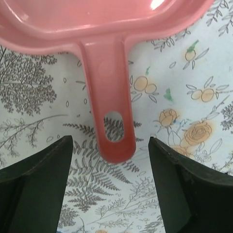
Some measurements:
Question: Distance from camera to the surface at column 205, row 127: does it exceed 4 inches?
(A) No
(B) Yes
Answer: B

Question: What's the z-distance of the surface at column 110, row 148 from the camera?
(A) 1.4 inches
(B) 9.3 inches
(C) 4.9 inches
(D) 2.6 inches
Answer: C

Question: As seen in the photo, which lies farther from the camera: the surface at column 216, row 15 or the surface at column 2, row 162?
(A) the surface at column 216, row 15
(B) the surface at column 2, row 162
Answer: B

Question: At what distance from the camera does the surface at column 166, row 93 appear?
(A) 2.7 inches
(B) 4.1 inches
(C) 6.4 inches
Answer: C

